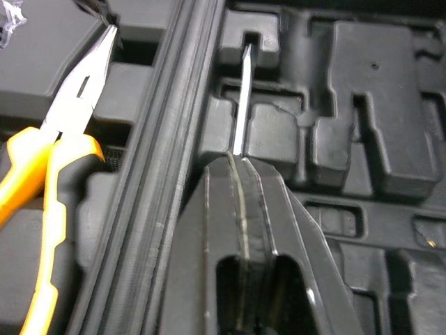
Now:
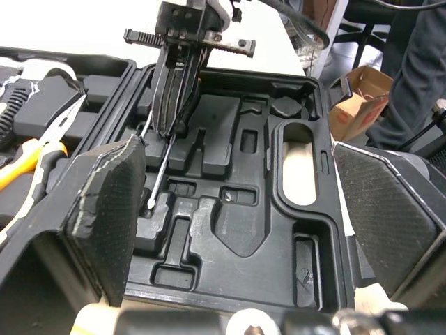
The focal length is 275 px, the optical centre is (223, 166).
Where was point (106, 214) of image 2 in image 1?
on the gripper
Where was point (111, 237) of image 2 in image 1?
on the gripper
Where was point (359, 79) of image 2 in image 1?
out of view
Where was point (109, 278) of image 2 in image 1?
on the gripper
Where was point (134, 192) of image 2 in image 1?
on the gripper
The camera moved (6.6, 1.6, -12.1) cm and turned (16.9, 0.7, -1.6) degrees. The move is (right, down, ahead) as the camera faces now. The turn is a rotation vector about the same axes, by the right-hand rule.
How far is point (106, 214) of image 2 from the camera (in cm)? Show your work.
Match in image 1: it moves with the camera, so can't triangulate
Depth ~ 6.4 cm
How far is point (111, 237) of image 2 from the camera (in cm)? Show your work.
Match in image 1: it moves with the camera, so can't triangulate
Depth ~ 6.6 cm
